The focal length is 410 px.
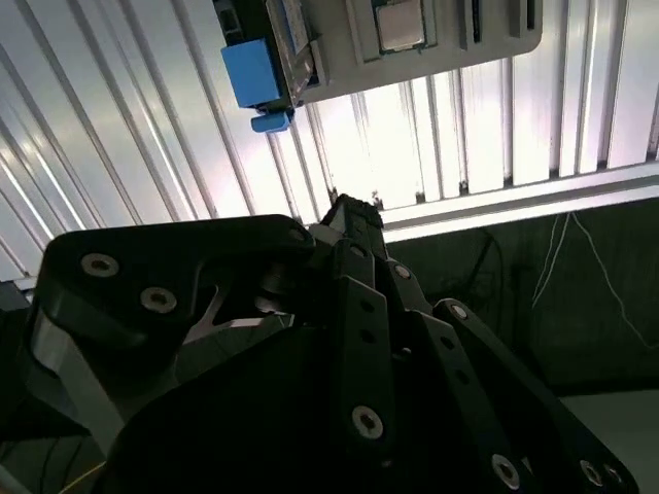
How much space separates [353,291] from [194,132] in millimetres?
315

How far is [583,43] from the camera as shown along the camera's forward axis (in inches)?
12.20

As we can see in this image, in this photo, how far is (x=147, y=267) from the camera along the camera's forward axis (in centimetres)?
7.8

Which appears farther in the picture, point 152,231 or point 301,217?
point 301,217

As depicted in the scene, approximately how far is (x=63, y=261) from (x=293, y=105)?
0.484ft

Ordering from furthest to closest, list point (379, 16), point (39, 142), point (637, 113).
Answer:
point (39, 142) > point (637, 113) > point (379, 16)

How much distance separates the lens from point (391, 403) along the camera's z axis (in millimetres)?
70

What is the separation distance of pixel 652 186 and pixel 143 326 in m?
0.44

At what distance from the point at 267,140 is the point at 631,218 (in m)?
1.39

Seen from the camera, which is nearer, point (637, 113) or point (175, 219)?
point (637, 113)

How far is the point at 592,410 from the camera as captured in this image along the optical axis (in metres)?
1.68

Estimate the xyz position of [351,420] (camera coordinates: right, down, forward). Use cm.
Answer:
(0.4, 2.7, 6.3)

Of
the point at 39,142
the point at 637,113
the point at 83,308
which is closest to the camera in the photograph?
the point at 83,308

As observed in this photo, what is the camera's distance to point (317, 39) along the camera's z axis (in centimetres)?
29.8

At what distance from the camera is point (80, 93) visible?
0.35m

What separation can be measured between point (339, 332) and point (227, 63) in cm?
14.8

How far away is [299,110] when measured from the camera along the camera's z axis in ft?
1.14

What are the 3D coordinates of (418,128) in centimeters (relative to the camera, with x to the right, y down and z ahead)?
(7.8, -10.1, 35.1)

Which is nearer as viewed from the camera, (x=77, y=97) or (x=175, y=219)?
(x=77, y=97)

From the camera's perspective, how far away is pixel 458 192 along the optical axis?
0.38m

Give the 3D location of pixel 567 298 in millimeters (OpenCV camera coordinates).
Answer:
(868, 195, 1464)

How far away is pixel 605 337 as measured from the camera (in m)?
1.56

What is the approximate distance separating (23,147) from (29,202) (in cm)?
5.9
